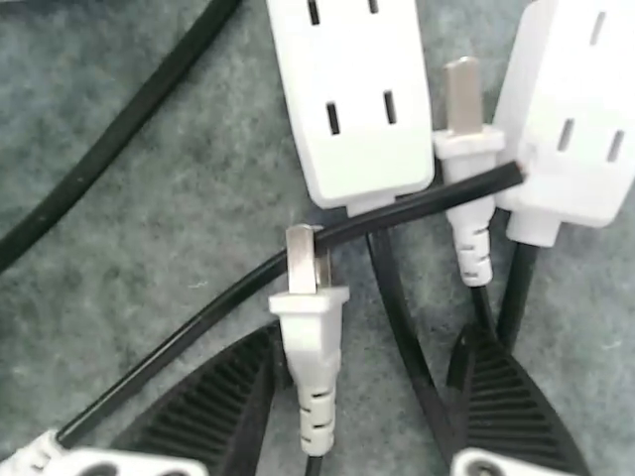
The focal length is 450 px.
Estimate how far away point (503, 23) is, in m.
0.11
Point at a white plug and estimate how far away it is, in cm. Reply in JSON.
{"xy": [311, 317], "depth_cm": 10.6}
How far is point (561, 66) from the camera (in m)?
0.10
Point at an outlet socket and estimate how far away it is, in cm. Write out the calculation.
Location: (347, 98)
Opposite edges: (288, 111), (428, 89)
Size in pixels = sqrt((428 - 288)**2 + (111 - 89)**2) = 142 px
Real size ~ 3.0 cm
Depth = focal length * real size / size in pixels = 450 * 3.0 / 142 = 9.5 cm
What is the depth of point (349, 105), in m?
0.09
